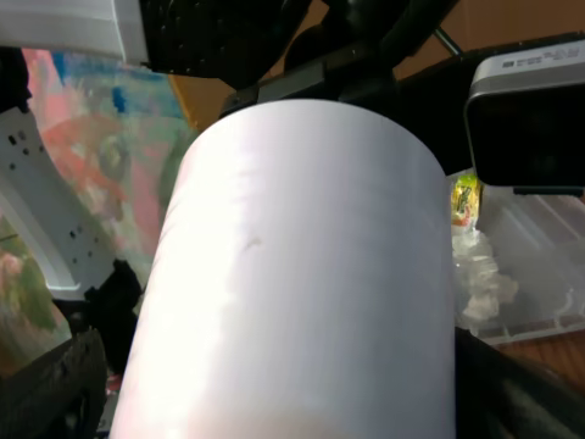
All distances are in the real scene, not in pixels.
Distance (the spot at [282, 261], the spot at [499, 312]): 429 mm.
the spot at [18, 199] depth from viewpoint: 346 mm.
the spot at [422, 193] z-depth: 88 mm.
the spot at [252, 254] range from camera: 71 mm.
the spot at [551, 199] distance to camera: 432 mm.
